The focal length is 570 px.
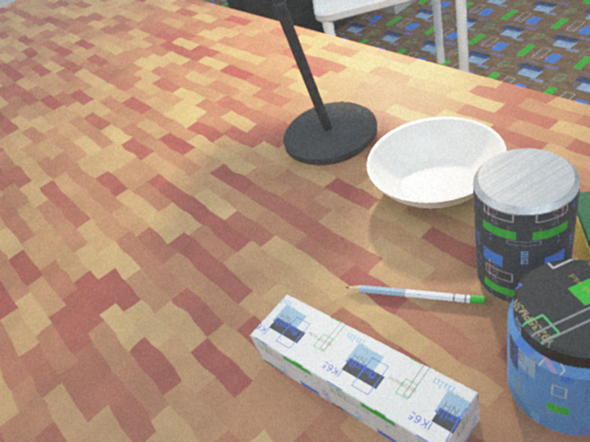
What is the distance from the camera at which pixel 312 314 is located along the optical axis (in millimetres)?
465

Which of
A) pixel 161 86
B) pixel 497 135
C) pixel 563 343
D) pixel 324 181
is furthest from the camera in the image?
pixel 161 86

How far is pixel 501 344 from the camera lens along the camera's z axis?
0.447m

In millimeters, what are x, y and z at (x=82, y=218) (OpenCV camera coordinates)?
(-266, -3, 712)

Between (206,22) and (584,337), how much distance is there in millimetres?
937

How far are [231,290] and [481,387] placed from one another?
0.817 feet

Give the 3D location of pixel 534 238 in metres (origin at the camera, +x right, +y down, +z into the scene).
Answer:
(0.173, 0.013, 0.411)

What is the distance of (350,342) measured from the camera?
43.7 centimetres

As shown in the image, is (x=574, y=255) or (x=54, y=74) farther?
(x=54, y=74)

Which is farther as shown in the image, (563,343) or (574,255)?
(574,255)

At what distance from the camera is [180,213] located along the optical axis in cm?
67.1

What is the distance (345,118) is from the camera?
698 mm

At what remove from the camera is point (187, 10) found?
1154 mm

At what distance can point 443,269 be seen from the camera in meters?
0.515

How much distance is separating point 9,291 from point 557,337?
1.864 ft

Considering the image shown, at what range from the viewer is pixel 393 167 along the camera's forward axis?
61.7 centimetres

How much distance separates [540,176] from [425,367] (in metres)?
0.162
